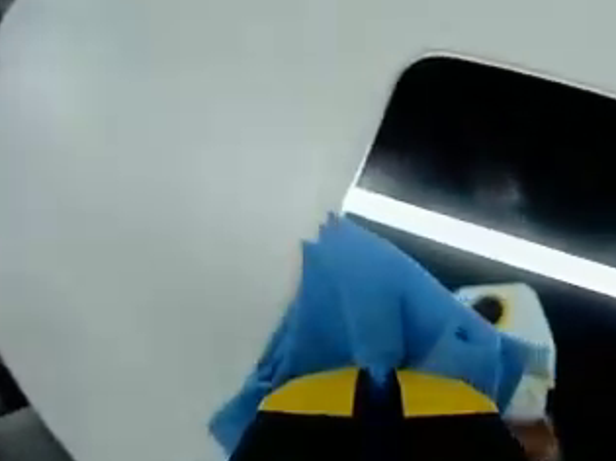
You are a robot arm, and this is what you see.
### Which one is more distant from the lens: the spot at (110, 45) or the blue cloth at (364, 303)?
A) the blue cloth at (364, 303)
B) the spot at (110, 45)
B

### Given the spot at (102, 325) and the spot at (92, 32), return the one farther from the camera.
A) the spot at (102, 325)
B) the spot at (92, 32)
B

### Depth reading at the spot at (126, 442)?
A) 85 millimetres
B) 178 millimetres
B

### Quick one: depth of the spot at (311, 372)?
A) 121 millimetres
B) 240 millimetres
A

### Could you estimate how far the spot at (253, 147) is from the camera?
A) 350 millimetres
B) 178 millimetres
B

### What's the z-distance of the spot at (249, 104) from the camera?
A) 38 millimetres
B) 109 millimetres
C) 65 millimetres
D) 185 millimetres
D

